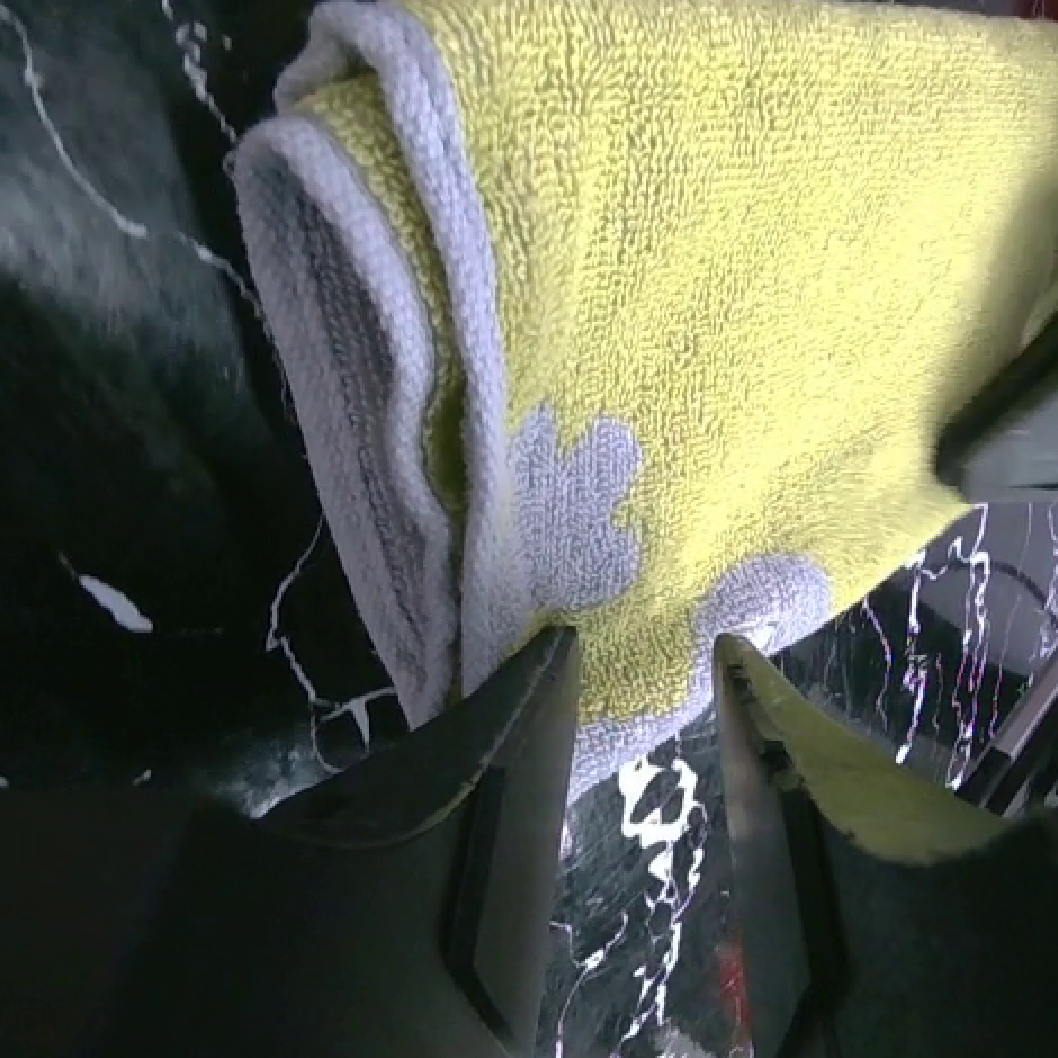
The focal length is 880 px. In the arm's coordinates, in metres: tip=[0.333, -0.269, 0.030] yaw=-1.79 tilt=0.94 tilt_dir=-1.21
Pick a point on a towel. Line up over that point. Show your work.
Towel: at (640, 284)
Where the gripper would land: (621, 651)
Offset right in the image ≈ 0.000 m
Offset up in the image ≈ 0.061 m
Image right, in the arm's axes = (cos(yaw), sin(yaw)) = (cos(-1.79), sin(-1.79)) = (-0.217, -0.976)
Image up, in the arm's axes = (-sin(yaw), cos(yaw)) = (0.976, -0.217)
Move = offset right × image right + offset up × image up = 0.000 × (-0.217, -0.976) + 0.061 × (0.976, -0.217) = (0.060, -0.013) m
Target = tip + move = (0.333, -0.269) + (0.060, -0.013) = (0.393, -0.282) m
Distance to move = √(0.060² + (-0.013)²) = 0.061 m
Lined up to begin with (within 0.02 m)? 0.061 ≥ 0.02, so no
